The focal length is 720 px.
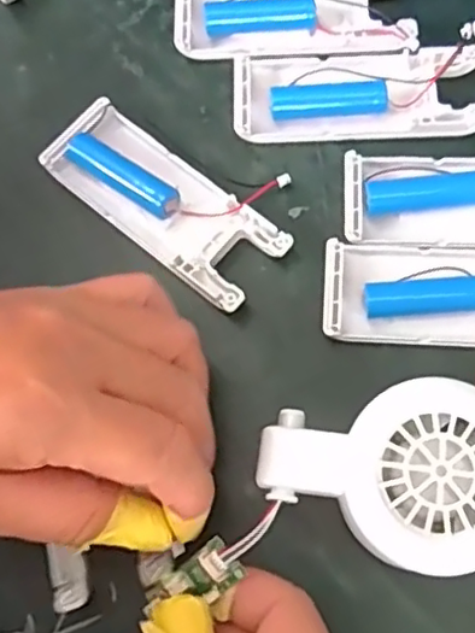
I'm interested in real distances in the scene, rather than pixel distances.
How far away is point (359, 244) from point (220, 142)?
0.249 feet

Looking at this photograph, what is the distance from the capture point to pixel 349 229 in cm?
28.1

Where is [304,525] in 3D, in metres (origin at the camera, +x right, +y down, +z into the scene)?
(0.025, 0.073, 0.256)

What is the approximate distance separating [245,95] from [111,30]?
0.077 m

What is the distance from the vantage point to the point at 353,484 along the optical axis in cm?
21.9

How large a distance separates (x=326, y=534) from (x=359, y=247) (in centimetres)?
10.9

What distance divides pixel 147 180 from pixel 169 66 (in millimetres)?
63

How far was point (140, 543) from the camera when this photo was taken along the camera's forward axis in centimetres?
23.5

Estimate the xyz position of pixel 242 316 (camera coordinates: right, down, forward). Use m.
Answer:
(0.003, -0.001, 0.290)

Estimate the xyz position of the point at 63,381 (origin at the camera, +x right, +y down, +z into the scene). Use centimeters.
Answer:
(-4.7, 1.8, 20.4)

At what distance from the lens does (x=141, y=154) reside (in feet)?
1.005

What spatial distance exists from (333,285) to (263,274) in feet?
0.101

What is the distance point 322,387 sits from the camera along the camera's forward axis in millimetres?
279

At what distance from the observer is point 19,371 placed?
0.201 meters

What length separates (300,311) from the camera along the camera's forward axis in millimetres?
287

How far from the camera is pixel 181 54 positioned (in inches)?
12.49

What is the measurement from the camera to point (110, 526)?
22.9cm
